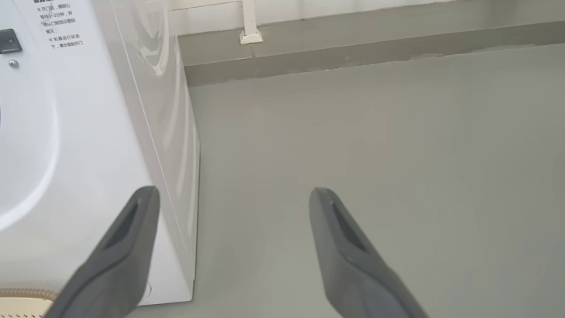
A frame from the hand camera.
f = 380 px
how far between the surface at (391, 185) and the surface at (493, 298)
24.0 cm
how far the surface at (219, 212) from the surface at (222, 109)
35.2 cm
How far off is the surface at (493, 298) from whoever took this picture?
58.0 cm
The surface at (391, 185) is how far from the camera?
75.1 cm
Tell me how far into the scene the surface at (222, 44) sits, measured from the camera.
109.6 cm
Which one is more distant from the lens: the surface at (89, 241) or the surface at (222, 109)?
The surface at (222, 109)
